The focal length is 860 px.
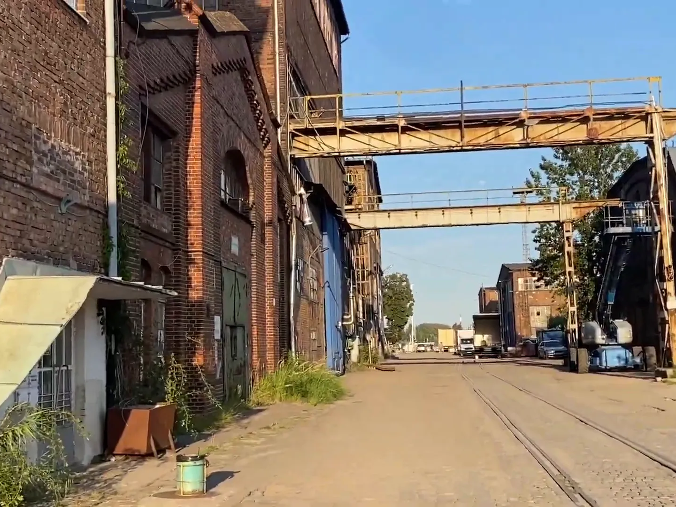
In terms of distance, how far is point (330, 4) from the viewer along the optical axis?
41155 mm

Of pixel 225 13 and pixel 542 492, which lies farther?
pixel 225 13

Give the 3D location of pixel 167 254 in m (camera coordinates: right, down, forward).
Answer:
(-2.98, 0.01, 14.94)

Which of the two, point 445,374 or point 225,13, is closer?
point 225,13

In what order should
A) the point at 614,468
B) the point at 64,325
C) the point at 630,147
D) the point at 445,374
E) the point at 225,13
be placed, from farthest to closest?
1. the point at 630,147
2. the point at 445,374
3. the point at 225,13
4. the point at 614,468
5. the point at 64,325

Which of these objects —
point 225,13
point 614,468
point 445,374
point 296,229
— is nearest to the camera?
point 614,468

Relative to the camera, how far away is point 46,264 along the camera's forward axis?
9.55 metres

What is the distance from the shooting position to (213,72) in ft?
55.6

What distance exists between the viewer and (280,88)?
26545 millimetres

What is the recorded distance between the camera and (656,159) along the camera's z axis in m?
28.2

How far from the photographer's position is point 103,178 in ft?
37.0

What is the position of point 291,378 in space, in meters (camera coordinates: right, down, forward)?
(-1.13, 3.04, 20.91)

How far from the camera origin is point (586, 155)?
5664 cm

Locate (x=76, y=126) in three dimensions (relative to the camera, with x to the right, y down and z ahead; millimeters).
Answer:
(-3258, -1578, 10646)

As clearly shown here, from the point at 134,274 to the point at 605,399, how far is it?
45.6ft

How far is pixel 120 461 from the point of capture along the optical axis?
1082 centimetres

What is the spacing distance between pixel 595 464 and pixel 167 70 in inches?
365

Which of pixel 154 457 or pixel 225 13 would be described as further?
pixel 225 13

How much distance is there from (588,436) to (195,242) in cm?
752

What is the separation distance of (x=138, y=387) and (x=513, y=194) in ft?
98.7

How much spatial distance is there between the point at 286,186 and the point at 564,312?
4027 centimetres

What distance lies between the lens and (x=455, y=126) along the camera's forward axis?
27541mm

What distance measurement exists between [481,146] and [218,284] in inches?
526
